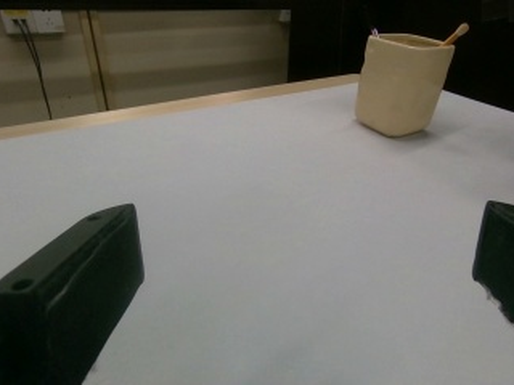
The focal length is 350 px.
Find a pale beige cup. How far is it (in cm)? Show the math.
Pixel: (407, 63)
Edges: (360, 75), (438, 94)
Size in the image = sqrt((438 - 360)^2 + (94 - 75)^2) = 80 px
Real size: about 9.7 cm
Depth = focal length * real size / size in the image = 350 * 9.7 / 80 = 42.4 cm
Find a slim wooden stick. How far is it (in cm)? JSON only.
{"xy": [452, 39], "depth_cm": 40.6}
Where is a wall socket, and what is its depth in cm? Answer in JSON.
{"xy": [44, 21], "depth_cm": 116.8}
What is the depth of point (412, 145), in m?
0.429
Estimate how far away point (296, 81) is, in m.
1.539
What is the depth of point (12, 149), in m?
0.348
